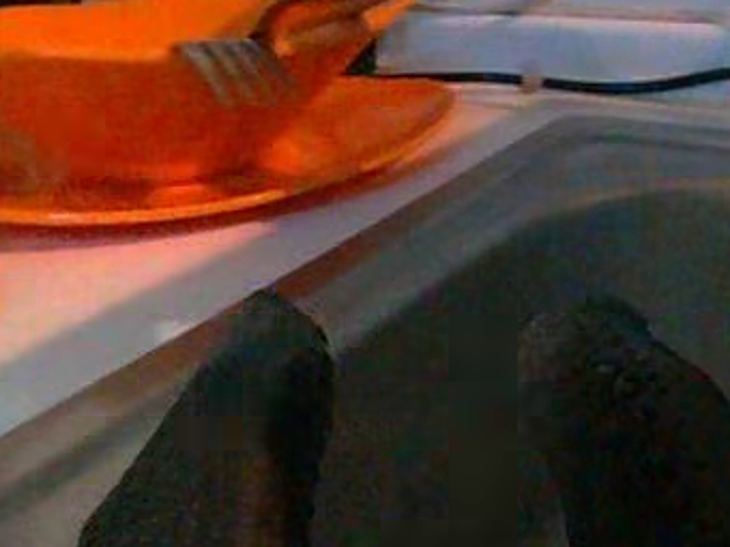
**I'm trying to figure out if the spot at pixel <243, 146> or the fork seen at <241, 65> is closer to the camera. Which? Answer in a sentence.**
The fork seen at <241, 65> is the nearer one.

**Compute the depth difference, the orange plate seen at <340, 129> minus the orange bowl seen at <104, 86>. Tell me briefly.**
Approximately 81 mm.

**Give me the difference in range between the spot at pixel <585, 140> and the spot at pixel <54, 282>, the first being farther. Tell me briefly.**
102 mm farther.

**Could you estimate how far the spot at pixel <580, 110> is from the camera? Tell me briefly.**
About 404 mm from the camera.

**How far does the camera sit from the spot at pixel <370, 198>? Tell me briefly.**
Close to 319 mm.

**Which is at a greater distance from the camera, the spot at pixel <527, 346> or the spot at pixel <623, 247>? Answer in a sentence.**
The spot at pixel <623, 247> is further away.

